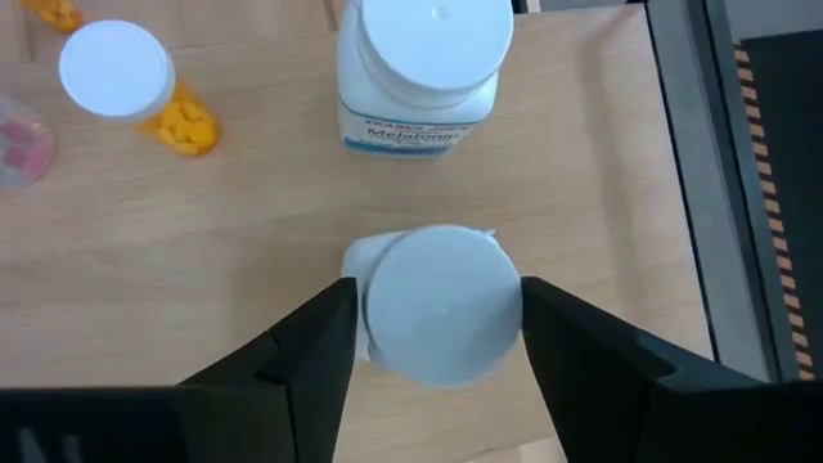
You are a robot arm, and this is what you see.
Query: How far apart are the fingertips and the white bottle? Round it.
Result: 0.01 metres
